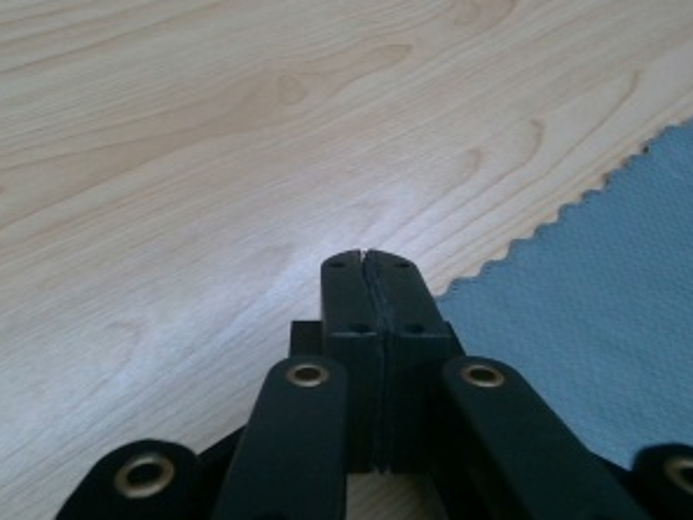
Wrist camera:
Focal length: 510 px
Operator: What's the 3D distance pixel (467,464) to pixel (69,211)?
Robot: 13.8 centimeters
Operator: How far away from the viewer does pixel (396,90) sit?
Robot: 20.1 centimeters
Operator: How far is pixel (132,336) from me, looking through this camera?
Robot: 13.6 centimeters
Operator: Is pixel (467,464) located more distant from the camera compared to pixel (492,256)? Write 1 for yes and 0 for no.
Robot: 0
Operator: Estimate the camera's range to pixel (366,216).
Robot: 17.0 centimeters
